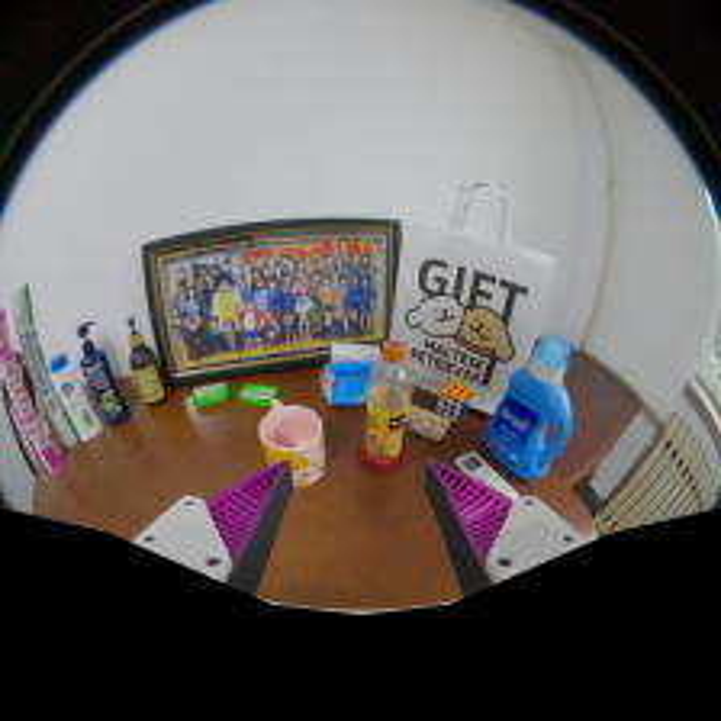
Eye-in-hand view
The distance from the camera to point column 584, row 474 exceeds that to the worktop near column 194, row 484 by 12.9 centimeters.
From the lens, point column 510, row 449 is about 42.3 centimeters away.
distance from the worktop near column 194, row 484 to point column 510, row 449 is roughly 54.0 centimeters
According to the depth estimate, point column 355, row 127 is 52.1 centimeters from the camera.
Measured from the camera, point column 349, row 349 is 54.6 centimeters away.
